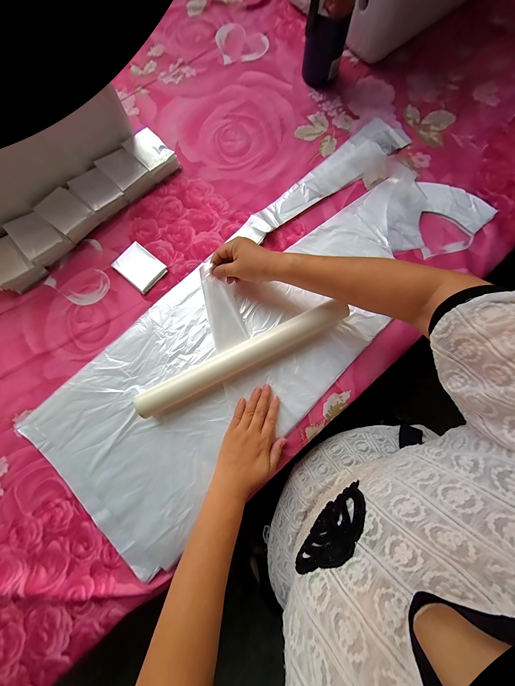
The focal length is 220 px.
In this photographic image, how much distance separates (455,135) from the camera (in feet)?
1.472

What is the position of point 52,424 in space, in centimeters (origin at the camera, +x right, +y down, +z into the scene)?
(-32.2, 12.8, 35.4)

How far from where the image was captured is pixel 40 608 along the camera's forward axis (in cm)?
31.5

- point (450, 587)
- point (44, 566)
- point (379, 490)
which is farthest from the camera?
point (44, 566)

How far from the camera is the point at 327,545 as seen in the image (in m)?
0.220

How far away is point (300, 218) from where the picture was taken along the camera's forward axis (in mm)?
431

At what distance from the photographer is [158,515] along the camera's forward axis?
334 mm

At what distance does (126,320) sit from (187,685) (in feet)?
1.398

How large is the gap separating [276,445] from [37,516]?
380 mm

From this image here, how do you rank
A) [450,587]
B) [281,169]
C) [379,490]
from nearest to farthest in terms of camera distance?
[450,587], [379,490], [281,169]

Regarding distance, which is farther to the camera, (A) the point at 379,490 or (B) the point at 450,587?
(A) the point at 379,490

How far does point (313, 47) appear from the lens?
0.429 m

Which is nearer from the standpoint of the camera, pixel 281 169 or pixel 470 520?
pixel 470 520

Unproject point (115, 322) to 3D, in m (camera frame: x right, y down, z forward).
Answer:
(-0.250, -0.037, 0.397)

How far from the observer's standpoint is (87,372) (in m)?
0.375

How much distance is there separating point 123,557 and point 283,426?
0.977 ft

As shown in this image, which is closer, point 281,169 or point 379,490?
point 379,490

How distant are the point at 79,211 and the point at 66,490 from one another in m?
0.469

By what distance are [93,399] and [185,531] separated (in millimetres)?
249

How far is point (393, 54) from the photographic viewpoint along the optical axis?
470mm

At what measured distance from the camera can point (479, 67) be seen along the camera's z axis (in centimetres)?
46.4

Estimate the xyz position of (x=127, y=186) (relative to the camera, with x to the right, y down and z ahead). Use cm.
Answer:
(-24.2, -29.3, 42.1)

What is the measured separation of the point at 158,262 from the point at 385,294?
0.370 m
